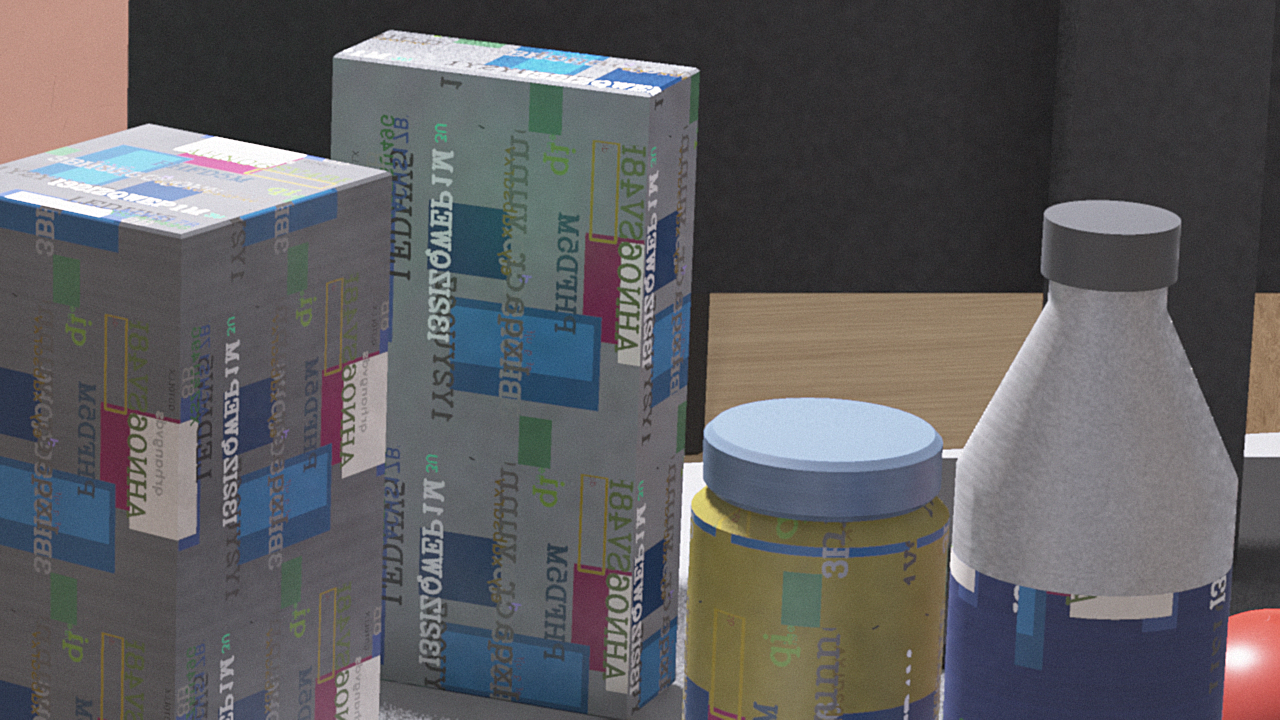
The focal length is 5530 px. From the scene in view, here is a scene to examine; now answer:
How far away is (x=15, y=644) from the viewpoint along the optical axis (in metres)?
1.21

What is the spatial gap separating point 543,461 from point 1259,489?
29.0cm

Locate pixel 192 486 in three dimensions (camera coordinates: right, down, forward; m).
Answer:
(-0.095, 0.027, 1.175)

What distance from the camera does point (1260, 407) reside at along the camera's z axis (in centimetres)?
368.1

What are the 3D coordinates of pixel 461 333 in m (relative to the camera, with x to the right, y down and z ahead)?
(-0.047, -0.007, 1.447)

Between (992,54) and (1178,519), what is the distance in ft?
1.19

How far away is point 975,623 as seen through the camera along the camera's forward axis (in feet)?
4.00

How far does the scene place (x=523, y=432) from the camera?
1447 millimetres

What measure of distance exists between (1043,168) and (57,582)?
444 millimetres

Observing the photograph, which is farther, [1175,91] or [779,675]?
[1175,91]

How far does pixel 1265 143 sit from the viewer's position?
153.4cm

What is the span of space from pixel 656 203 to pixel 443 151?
0.190 ft

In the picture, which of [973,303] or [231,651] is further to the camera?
[973,303]

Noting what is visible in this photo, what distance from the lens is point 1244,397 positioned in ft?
5.10

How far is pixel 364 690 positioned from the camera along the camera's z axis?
1244 millimetres

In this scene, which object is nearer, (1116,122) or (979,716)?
(979,716)

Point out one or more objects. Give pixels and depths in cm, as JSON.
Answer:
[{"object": "box", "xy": [530, 363], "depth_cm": 144.1}]

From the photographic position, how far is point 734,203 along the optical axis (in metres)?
1.55
